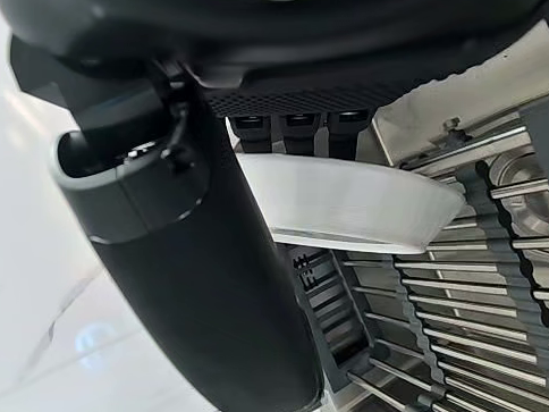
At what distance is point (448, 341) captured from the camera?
0.304 m

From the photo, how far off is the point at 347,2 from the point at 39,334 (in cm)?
49.3

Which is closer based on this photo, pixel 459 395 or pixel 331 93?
pixel 331 93

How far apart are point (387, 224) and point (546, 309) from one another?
12.4 cm

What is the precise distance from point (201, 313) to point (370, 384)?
0.346 metres

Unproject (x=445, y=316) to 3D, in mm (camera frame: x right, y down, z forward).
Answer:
(138, 89, 288)

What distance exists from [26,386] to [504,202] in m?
0.505

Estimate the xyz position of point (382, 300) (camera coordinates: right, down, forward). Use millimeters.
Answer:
(111, 97, 364)

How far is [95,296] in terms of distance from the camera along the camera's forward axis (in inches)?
16.64

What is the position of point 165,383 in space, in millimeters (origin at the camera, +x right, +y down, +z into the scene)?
(-140, 225, 434)

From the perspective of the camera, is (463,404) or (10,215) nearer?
(463,404)

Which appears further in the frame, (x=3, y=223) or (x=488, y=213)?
(x=3, y=223)

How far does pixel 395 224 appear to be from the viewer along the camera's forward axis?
0.167 meters

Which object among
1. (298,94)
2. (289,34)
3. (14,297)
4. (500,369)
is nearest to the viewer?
(289,34)

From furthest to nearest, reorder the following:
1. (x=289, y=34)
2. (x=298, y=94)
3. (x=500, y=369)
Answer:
(x=500, y=369) > (x=298, y=94) > (x=289, y=34)

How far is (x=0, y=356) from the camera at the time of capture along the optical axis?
0.384 metres

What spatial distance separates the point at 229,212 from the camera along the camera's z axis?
0.060m

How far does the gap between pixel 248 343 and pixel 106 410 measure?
17.76 inches

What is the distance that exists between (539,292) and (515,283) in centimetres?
1.2

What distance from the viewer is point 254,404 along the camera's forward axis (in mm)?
81

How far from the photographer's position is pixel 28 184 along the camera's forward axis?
41.5 centimetres

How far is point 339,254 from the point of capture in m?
0.382

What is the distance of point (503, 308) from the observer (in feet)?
0.769
